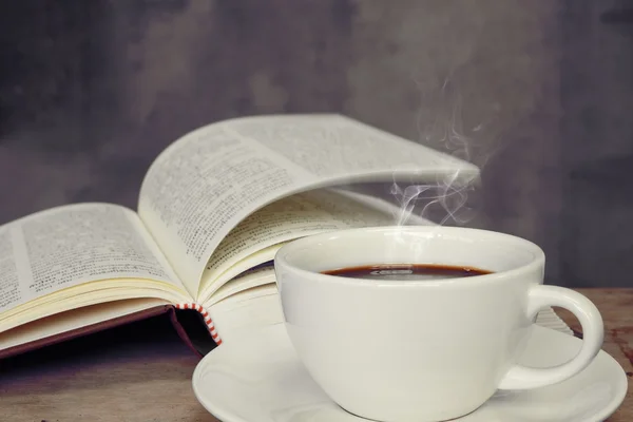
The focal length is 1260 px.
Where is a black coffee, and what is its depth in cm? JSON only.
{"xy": [406, 272], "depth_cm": 47.3}
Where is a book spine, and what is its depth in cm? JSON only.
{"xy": [206, 320], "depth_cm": 54.9}
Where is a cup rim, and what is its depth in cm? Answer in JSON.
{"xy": [410, 283], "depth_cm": 41.9}
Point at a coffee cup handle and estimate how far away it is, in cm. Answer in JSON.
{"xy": [588, 338], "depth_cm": 42.8}
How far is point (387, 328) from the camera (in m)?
0.424
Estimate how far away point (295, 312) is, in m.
0.446
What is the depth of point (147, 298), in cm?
55.8
